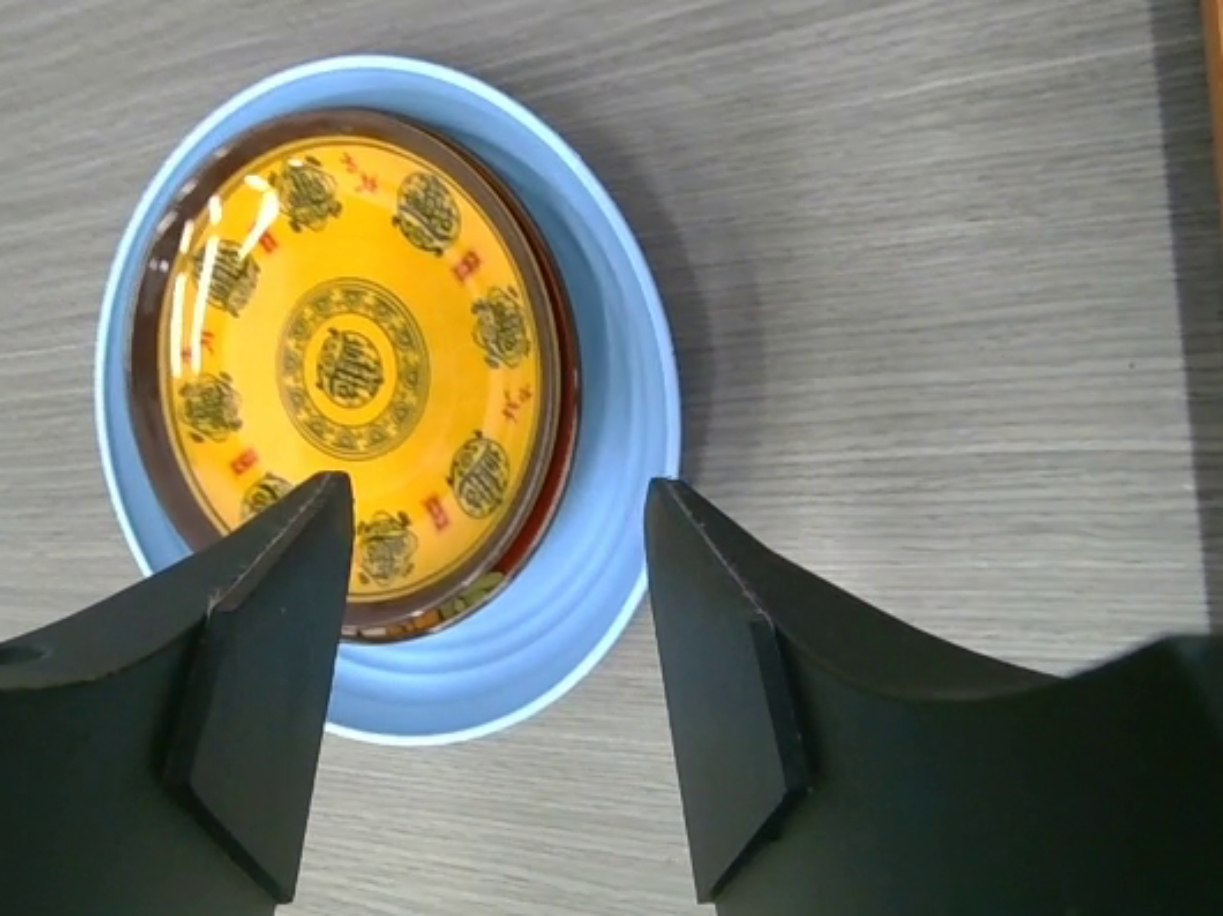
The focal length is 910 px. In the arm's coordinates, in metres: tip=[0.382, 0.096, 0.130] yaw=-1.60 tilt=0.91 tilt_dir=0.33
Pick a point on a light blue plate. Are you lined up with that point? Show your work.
Light blue plate: pixel (601, 596)
Spot straight below the gripper: (651, 443)
Offset right in the image ≈ -0.016 m
Offset up in the image ≈ -0.042 m
Image right, in the arm's axes = (cos(yaw), sin(yaw)) = (cos(-1.60), sin(-1.60)) = (-0.029, -1.000)
Image up, in the arm's axes = (-sin(yaw), cos(yaw)) = (1.000, -0.029)
Move = offset right × image right + offset up × image up = -0.016 × (-0.029, -1.000) + (-0.042) × (1.000, -0.029) = (-0.042, 0.017) m
Goal = tip + move = (0.382, 0.096) + (-0.042, 0.017) = (0.340, 0.113) m
Distance to move = √((-0.042)² + 0.017²) = 0.045 m
Lined up (within 0.02 m)? 0.045 ≥ 0.02, so no
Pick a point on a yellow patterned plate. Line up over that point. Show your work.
Yellow patterned plate: pixel (344, 354)
Spot straight below the gripper: (651, 443)
Offset right in the image ≈ -0.095 m
Offset up in the image ≈ 0.022 m
Image right, in the arm's axes = (cos(yaw), sin(yaw)) = (cos(-1.60), sin(-1.60)) = (-0.029, -1.000)
Image up, in the arm's axes = (-sin(yaw), cos(yaw)) = (1.000, -0.029)
Move = offset right × image right + offset up × image up = -0.095 × (-0.029, -1.000) + 0.022 × (1.000, -0.029) = (0.025, 0.094) m
Goal = tip + move = (0.382, 0.096) + (0.025, 0.094) = (0.407, 0.190) m
Distance to move = √(0.025² + 0.094²) = 0.097 m
Lined up to begin with (within 0.02 m)? 0.097 ≥ 0.02, so no
